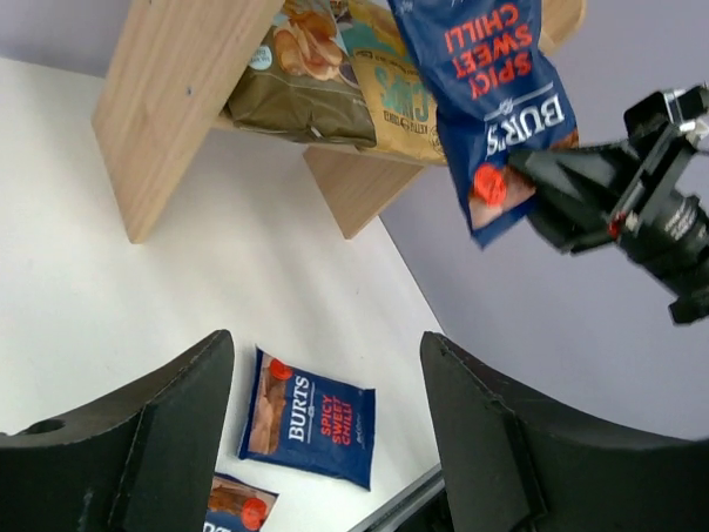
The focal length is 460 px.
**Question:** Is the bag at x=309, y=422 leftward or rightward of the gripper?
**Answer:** Left, that's it.

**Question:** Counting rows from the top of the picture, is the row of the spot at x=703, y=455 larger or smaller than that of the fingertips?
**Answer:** The row number is larger for the spot at x=703, y=455.

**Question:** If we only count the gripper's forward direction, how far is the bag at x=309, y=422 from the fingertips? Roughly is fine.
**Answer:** It's 0.15 m.

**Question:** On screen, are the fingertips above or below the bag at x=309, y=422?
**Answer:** In the shot, the fingertips are above the bag at x=309, y=422.

